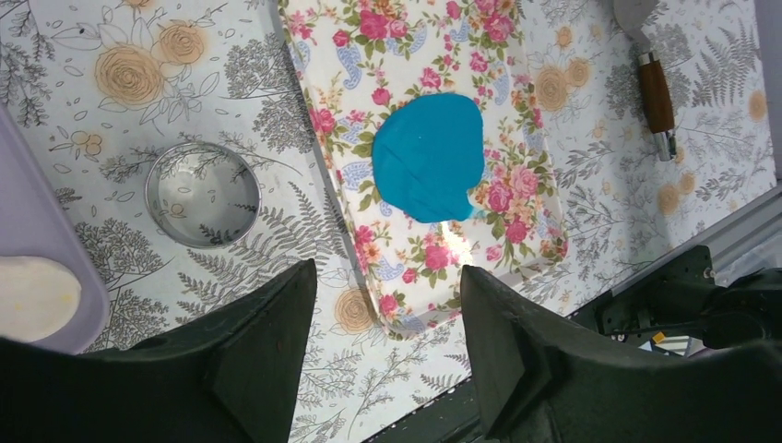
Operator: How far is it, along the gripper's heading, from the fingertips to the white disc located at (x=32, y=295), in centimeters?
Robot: Still 4.3 centimeters.
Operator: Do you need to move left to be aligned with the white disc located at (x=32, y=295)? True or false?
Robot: True
